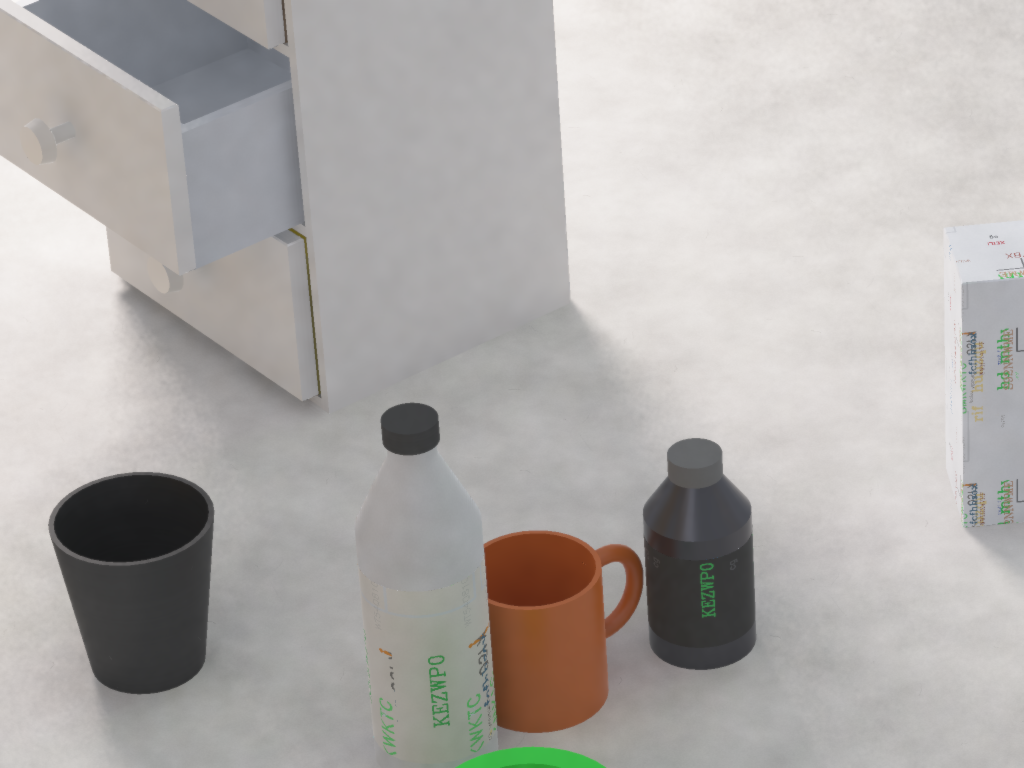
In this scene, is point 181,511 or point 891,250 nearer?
point 181,511

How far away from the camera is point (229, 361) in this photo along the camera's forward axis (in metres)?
2.912

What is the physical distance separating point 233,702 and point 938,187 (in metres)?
0.672

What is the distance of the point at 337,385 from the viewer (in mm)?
2851

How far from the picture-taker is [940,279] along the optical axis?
294.5 cm

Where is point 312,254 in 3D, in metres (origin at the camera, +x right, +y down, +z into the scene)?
(-0.117, -0.076, 2.798)

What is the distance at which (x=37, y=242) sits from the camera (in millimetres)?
3047

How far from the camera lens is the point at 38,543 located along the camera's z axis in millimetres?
2757

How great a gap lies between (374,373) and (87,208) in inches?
7.92

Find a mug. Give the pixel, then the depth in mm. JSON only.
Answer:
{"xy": [552, 626], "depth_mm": 2539}

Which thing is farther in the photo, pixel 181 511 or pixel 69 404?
pixel 69 404

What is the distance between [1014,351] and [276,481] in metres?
0.449

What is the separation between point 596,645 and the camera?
2567 mm

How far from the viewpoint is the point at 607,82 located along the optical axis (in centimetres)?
318.1

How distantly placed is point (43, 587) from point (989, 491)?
1.778 feet

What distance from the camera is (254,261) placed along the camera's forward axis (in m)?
2.835

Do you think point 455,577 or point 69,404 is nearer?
point 455,577

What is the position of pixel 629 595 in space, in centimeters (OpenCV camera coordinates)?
(6.5, 11.6, 261.7)
